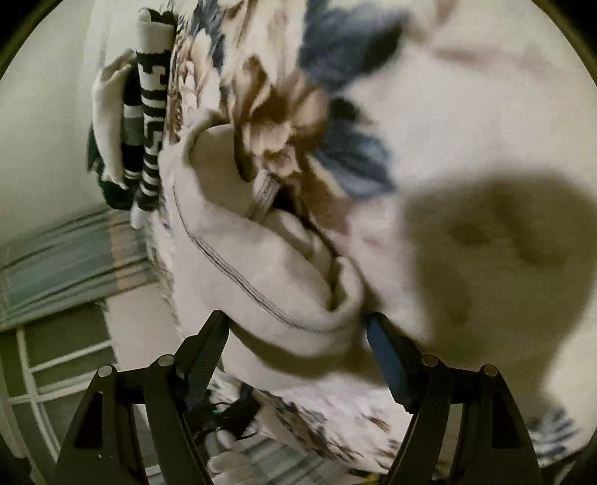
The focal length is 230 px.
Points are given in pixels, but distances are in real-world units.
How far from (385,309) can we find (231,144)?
14.4 cm

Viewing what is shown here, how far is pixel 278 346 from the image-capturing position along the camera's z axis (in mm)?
108

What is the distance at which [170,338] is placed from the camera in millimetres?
1331

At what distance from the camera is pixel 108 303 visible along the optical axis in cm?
125.7

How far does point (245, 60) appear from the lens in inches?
4.92

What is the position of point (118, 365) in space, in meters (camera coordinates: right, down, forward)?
(-1.249, 0.780, 1.103)

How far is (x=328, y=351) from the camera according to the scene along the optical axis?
108 millimetres

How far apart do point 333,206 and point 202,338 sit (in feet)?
0.294

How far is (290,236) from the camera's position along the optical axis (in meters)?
0.119

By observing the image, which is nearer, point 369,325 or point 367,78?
point 367,78

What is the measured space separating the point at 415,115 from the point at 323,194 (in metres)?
0.062

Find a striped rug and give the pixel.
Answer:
(56,254)

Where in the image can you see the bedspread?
[485,75]

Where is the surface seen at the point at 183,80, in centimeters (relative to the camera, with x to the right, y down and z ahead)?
(-15.7, -24.0, 22.2)

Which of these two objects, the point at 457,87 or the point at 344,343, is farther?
the point at 344,343

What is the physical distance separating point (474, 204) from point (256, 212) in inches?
4.10

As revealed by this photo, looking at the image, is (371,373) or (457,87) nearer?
(457,87)

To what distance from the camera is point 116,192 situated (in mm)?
942

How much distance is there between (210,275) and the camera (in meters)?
0.118
